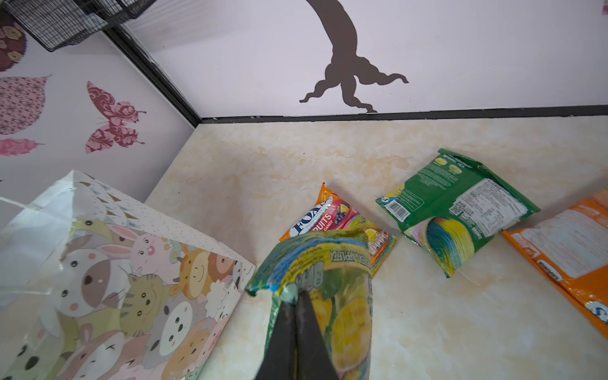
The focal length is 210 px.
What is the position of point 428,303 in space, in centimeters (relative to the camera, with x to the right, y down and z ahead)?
(17.3, 14.7, 27.8)

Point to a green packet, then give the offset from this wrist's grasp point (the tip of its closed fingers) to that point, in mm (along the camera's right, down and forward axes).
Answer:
[457,211], offset (218, -15, 194)

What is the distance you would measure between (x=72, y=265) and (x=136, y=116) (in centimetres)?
65.1

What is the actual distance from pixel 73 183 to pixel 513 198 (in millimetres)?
537

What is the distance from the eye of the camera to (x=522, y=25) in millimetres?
314

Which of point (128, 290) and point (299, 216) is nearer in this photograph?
point (128, 290)

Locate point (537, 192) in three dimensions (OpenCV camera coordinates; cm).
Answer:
(33.4, 1.2, 29.4)

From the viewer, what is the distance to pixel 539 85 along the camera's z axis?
36.0 cm

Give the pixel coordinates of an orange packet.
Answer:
(566, 243)

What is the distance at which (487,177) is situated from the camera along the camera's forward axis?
0.300m

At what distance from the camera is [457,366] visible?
0.240 metres

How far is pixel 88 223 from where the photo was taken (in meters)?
0.196

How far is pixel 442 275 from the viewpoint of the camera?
0.939ft

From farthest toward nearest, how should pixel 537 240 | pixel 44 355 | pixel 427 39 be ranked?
pixel 427 39, pixel 537 240, pixel 44 355

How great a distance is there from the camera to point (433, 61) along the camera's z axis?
39.4cm

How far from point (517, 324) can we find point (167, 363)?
0.399m

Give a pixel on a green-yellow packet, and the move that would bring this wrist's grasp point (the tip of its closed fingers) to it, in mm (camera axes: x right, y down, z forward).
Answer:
(332, 262), offset (17, -15, 7)

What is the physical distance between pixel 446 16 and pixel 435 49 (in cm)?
4.8

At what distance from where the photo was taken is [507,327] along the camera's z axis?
0.241 metres

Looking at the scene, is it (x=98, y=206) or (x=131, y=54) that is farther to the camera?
(x=131, y=54)
